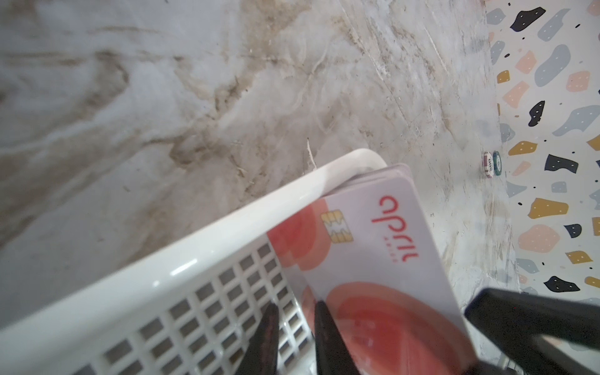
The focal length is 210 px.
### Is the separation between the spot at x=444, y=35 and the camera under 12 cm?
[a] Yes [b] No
[b]

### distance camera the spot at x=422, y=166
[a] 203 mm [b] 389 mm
[a]

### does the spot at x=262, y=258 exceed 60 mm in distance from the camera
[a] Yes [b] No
[a]

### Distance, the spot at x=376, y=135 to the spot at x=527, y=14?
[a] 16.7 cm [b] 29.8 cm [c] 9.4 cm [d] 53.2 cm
[d]

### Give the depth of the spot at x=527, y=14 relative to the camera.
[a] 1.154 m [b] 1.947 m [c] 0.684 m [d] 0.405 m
[d]

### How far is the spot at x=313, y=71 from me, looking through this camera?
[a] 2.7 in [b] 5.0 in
[b]

